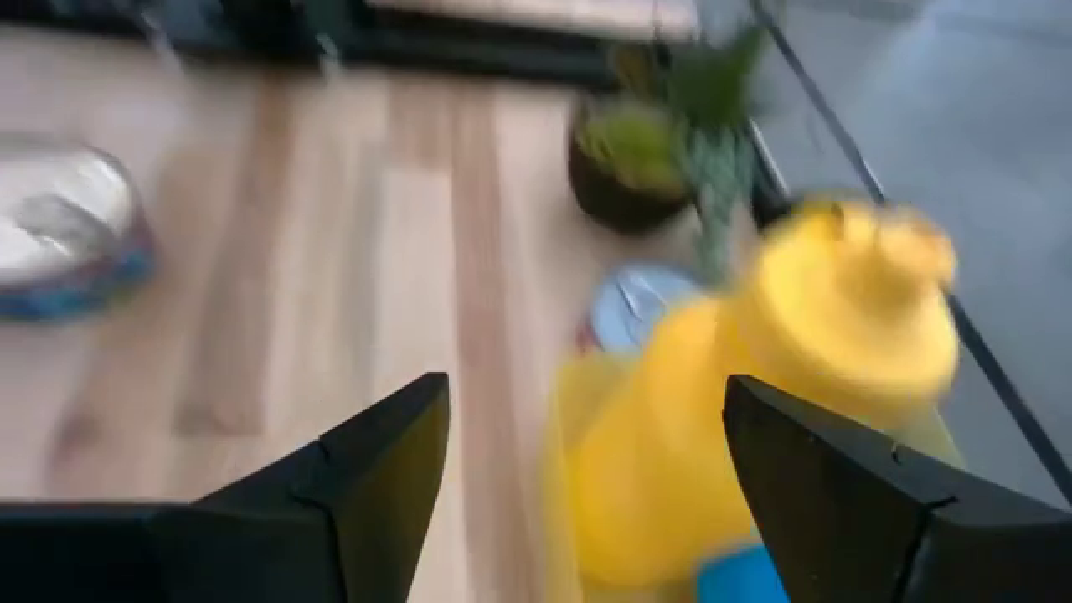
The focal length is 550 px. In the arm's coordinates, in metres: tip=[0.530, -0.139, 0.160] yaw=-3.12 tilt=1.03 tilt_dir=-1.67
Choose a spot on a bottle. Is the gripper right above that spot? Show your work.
Bottle: at (831, 324)
Where the gripper would land: (479, 575)
Offset right in the picture ≈ 0.052 m
Offset up in the picture ≈ 0.018 m
Picture right, in the arm's axes = (cos(yaw), sin(yaw)) = (cos(-3.12), sin(-3.12)) = (-1.000, -0.022)
Picture up, in the arm's axes = (-sin(yaw), cos(yaw)) = (0.022, -1.000)
Move = offset right * picture right + offset up * picture up = 0.052 * (-1.000, -0.022) + 0.018 * (0.022, -1.000) = (-0.052, -0.019) m
New position = tip + move = (0.530, -0.139) + (-0.052, -0.019) = (0.478, -0.158) m
Length of the move = sqrt((-0.052)^2 + (-0.019)^2) = 0.055 m
Lined up (within 0.02 m)? 0.055 >= 0.02, so no
